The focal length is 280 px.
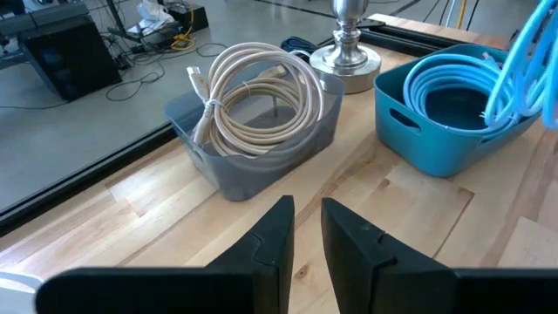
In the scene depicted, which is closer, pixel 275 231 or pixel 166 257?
pixel 275 231

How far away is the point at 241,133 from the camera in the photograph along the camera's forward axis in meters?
0.344

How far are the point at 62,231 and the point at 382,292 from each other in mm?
380

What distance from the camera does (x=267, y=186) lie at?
0.343 metres

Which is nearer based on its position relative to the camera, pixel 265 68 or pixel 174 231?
pixel 174 231

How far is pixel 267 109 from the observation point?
17.92 inches

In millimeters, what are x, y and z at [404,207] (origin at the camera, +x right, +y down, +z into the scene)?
(135, 53, 310)

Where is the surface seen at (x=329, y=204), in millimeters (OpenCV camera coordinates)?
(16, 16, 98)

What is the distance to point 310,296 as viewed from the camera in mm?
250

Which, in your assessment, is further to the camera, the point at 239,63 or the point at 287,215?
the point at 239,63

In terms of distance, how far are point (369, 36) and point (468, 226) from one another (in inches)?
18.20

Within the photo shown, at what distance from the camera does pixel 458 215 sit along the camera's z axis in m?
0.297

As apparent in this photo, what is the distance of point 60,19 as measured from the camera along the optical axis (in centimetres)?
218.3

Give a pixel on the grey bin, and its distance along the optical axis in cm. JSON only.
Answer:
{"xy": [253, 178], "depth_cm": 31.3}

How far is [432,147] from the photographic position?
1.010 feet

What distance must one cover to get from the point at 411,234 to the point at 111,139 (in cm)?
200.8

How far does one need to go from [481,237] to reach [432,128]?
118 millimetres

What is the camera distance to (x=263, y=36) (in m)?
2.762
